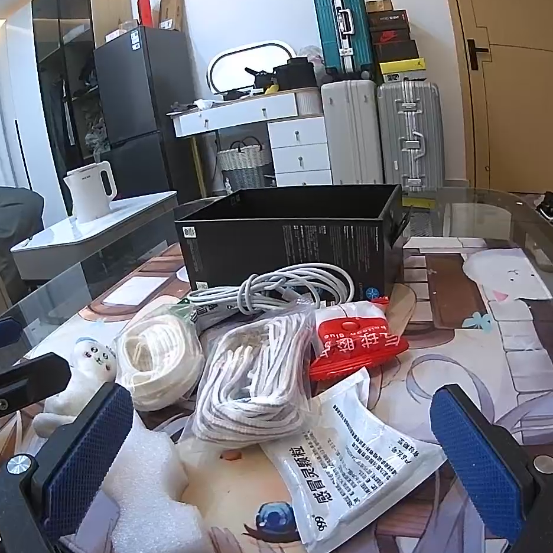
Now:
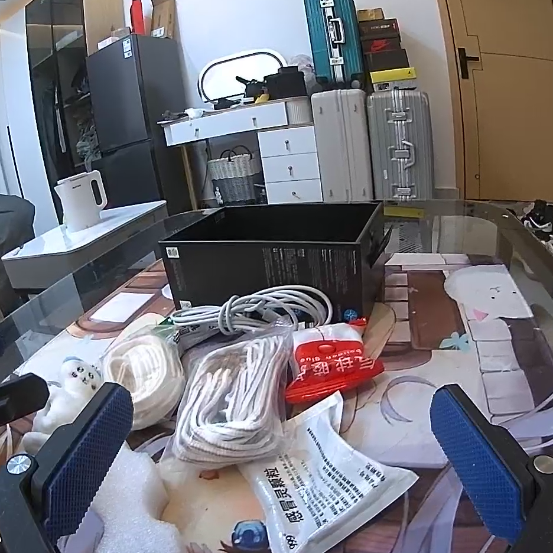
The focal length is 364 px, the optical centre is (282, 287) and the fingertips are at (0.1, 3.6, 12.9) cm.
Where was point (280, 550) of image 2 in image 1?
[309, 533]
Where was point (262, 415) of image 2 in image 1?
[287, 390]
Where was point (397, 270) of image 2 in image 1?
[416, 252]
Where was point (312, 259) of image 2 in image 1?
[334, 236]
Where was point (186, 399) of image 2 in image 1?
[207, 377]
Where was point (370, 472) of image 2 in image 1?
[403, 447]
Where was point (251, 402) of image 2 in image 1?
[276, 378]
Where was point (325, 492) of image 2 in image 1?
[355, 470]
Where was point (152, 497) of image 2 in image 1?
[171, 479]
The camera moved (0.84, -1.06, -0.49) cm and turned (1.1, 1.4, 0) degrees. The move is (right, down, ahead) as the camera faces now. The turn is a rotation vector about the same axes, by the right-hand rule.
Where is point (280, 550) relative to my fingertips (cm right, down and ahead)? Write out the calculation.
In image 1: (309, 533)
Lens distortion: too large to triangulate
Estimated depth ≈ 12.1 cm
Right of the camera ≈ -0.1 cm
Down from the camera ≈ 10.9 cm
Offset = (right, down, depth) - fingertips = (-0.1, 10.9, 12.1) - (0.1, 3.6, 12.9) = (-0.2, 7.3, -0.8) cm
Is that point where the fingertips would close? no
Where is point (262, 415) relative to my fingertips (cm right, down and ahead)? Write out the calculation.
In image 1: (287, 390)
Lens distortion: too large to triangulate
Estimated depth ≈ 17.3 cm
Right of the camera ≈ -1.0 cm
Down from the camera ≈ 6.4 cm
Offset = (right, down, depth) - fingertips = (-1.0, 6.4, 17.3) - (0.1, 3.6, 12.9) = (-1.1, 2.8, 4.4) cm
Is that point where the fingertips would close? no
